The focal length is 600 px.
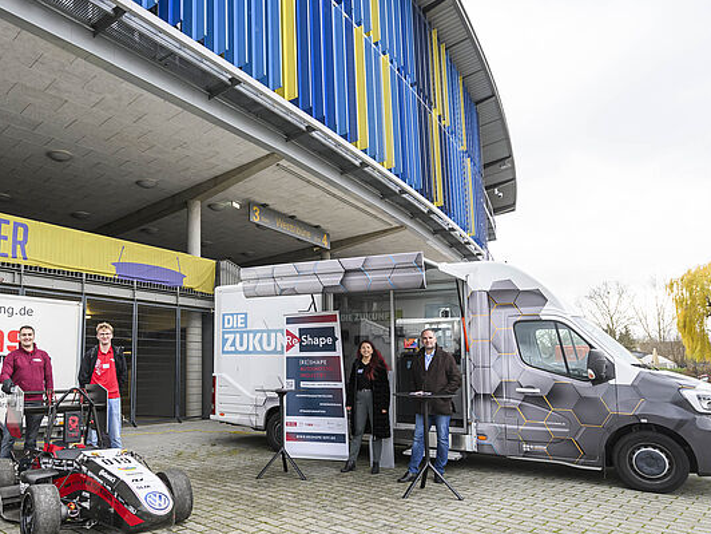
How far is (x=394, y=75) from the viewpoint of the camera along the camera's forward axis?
21.7 m

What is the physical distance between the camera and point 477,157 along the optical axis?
3302 centimetres

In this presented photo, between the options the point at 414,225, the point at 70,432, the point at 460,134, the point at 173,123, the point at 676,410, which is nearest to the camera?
the point at 70,432

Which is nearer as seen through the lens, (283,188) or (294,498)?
(294,498)

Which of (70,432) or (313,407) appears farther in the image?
(313,407)

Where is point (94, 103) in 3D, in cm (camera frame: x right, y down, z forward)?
(-555, -346, 1205)

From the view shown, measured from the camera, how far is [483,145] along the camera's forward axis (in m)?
38.5

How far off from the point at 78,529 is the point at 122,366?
9.25 ft

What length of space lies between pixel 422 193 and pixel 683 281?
25.1 m

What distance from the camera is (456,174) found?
2819 cm

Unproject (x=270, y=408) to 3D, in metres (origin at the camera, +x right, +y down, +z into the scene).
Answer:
(-1.45, 2.37, 9.97)

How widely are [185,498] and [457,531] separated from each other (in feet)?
7.84

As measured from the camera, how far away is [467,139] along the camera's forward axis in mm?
30797

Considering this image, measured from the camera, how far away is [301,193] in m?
18.7

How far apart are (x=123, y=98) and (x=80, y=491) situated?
9.30 meters

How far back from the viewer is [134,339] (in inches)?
538

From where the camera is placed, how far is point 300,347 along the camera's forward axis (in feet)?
27.2

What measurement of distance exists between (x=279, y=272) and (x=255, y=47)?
283 inches

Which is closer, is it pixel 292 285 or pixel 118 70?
pixel 292 285

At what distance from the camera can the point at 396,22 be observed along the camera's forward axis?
72.4ft

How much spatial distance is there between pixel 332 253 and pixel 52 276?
1495 cm

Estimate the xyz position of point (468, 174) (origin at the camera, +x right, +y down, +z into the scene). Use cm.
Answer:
(558, -467, 3062)

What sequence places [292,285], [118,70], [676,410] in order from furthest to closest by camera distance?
[118,70], [292,285], [676,410]
